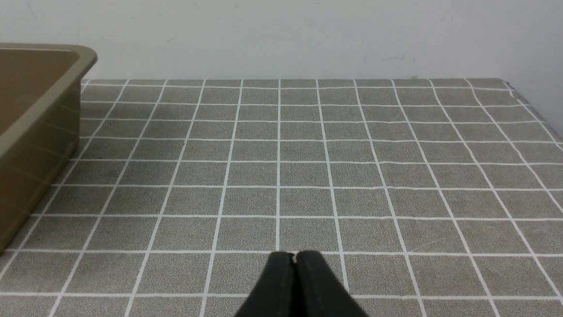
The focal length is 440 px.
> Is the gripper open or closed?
The gripper appears to be closed.
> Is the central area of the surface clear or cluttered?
Clear
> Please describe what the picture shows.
The picture shows a grey tiled surface with pale grout lines, part of a brown box-like object at the left edge, a pale wall behind, and the dark tip of a gripper at the bottom.
> What margin of depth does the spot at pixel column 102, row 11 have over the box at column 22, row 132? Give it in cm. Tell me briefly.
Just about 23.0cm.
